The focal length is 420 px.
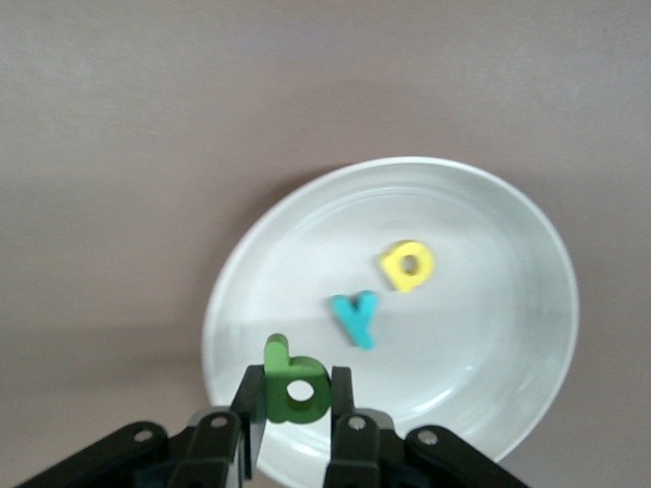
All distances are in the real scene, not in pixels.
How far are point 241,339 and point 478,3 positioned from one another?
0.681 feet

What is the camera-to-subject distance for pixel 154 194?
0.207m

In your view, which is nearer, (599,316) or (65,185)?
(65,185)

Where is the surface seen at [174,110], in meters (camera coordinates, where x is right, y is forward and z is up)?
(-0.072, 0.199, 0.064)

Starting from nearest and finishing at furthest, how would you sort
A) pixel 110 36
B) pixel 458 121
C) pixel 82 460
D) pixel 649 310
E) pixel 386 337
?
1. pixel 82 460
2. pixel 110 36
3. pixel 458 121
4. pixel 386 337
5. pixel 649 310

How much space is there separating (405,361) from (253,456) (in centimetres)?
13.0

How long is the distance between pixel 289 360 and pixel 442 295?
0.117m

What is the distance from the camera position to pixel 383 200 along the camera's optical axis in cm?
21.3

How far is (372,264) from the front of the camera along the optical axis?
225 mm

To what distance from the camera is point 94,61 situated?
0.622 ft

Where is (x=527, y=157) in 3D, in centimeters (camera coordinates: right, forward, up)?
(11.1, 22.6, 4.7)

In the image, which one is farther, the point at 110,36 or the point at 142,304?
the point at 142,304

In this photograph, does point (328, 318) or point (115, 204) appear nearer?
point (115, 204)

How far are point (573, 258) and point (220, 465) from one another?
0.232 metres

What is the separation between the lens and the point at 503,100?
0.711 ft

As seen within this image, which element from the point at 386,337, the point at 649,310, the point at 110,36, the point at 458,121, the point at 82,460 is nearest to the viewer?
the point at 82,460

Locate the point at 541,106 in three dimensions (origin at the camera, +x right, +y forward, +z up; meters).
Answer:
(0.115, 0.220, 0.074)

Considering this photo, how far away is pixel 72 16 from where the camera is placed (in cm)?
18.4

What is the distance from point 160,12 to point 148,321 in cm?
15.3

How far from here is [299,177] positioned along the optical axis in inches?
8.41

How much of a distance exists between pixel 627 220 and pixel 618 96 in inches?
2.83

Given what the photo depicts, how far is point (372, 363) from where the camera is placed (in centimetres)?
24.1

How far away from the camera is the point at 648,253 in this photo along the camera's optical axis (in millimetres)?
250
